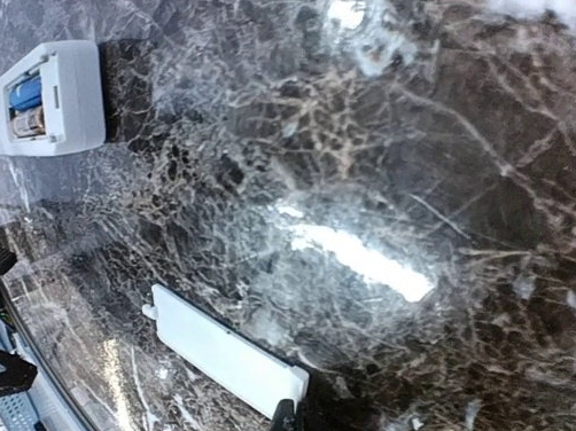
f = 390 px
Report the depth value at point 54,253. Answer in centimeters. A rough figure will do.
19 centimeters.
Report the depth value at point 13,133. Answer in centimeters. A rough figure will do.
13 centimeters.
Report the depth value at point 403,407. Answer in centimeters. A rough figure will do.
8 centimeters.
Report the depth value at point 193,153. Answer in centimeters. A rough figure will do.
9 centimeters.
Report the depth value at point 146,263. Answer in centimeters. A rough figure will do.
12 centimeters.
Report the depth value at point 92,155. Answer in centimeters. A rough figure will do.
13 centimeters.
